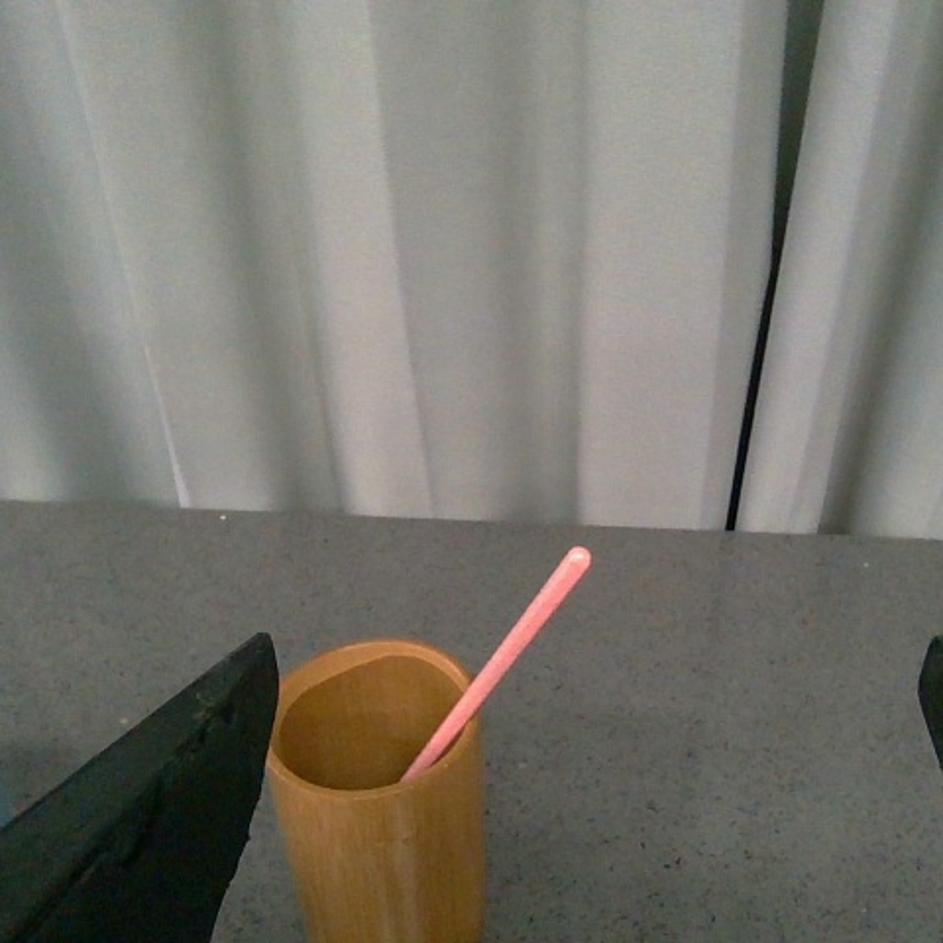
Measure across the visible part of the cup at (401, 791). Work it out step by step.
Physical size ≈ 7.6 cm
Edges: (274, 794), (482, 790)
Size in pixels = √((482 - 274)² + (794 - 790)²) = 208 px
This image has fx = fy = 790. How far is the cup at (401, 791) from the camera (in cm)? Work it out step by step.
Depth = focal length × physical size / size in pixels = 790 × 7.6 / 208 = 28.9 cm
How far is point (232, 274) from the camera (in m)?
0.56
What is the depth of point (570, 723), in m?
0.46
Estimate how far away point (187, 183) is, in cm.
52.3
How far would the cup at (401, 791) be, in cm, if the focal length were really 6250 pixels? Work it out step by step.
Depth = focal length × physical size / size in pixels = 6250 × 7.6 / 208 = 228.4 cm
